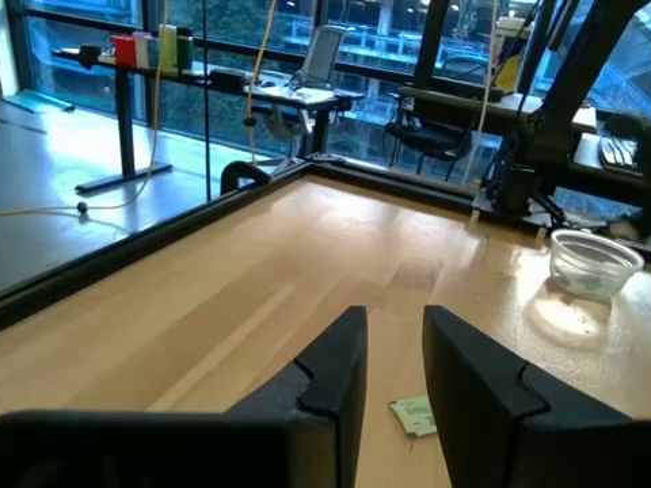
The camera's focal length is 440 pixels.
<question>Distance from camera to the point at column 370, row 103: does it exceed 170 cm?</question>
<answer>yes</answer>
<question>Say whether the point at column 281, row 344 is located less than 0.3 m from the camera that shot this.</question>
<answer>no</answer>
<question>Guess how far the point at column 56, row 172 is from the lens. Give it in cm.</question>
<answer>278.3 cm</answer>
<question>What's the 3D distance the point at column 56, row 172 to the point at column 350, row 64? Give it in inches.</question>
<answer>78.4 in</answer>
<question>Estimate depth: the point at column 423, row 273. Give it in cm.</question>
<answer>51.2 cm</answer>
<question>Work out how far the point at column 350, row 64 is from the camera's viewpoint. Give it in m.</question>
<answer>2.906 m</answer>
